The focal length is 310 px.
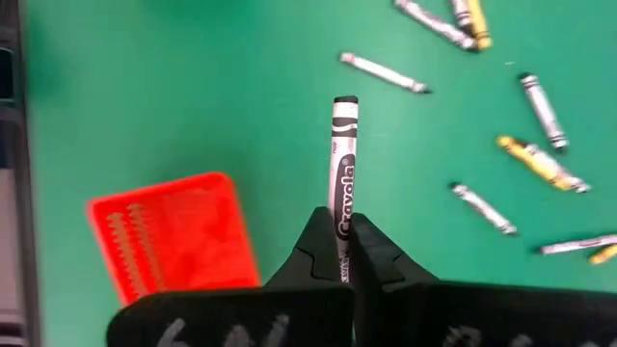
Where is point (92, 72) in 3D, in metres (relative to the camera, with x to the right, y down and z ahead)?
(-0.192, -0.090, 0.273)

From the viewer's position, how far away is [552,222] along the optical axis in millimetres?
305

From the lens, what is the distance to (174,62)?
275 mm

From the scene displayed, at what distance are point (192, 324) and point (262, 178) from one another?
25.8 cm

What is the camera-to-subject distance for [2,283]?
0.29m

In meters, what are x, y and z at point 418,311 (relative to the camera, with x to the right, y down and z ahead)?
(0.016, 0.020, 0.045)

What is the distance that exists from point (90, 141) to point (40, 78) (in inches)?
2.60

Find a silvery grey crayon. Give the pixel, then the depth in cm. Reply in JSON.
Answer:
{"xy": [343, 178], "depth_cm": 9.9}

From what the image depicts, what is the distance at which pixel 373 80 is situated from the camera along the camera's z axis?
0.933ft

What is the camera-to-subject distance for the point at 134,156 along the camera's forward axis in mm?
284

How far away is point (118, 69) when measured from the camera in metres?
0.27

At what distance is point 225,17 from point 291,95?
0.09m

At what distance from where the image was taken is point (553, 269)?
0.31 metres

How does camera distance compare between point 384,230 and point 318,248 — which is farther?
point 384,230

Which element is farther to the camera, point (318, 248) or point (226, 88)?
point (226, 88)

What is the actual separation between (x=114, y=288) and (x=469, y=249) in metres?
0.35

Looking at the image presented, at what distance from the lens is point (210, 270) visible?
301 mm
